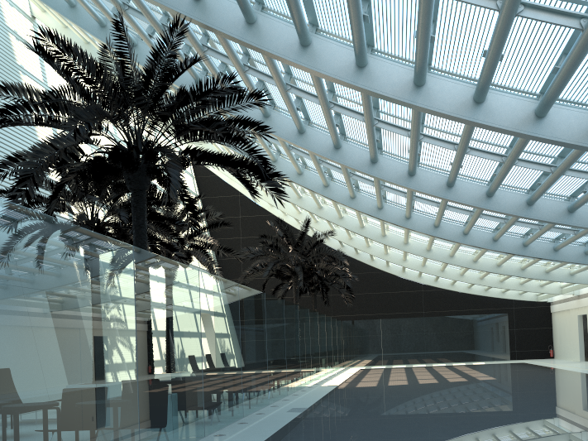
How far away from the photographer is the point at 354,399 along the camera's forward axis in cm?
1778

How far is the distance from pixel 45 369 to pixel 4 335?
0.72 metres

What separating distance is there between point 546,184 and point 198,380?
8.33m

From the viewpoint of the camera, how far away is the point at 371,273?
41891 mm

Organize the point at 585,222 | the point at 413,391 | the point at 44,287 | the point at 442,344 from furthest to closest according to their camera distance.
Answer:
the point at 442,344 → the point at 413,391 → the point at 585,222 → the point at 44,287

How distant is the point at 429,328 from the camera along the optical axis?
39619 millimetres

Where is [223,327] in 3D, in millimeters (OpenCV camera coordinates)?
(-1255, 1906, 12806)

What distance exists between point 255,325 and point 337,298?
26658 mm

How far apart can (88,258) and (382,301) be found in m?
35.1

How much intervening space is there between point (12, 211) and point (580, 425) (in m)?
8.72

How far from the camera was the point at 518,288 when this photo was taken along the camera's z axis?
112 feet

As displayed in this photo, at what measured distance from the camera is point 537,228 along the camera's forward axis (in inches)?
781

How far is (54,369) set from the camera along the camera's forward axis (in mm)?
6483

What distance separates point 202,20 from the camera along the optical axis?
478 inches

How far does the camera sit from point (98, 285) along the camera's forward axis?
762 cm

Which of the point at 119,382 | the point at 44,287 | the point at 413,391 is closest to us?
the point at 44,287

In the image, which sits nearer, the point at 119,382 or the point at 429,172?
the point at 119,382

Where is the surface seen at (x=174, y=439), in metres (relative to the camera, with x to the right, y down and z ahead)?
(-1.63, 2.97, 9.60)

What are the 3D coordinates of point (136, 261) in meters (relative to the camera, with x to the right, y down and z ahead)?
(-1.89, 0.50, 8.79)

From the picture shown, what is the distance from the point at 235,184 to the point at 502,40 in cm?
3492

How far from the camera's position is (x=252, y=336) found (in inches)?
601

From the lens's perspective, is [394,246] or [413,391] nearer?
[413,391]

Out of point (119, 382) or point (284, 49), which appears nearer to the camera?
point (119, 382)
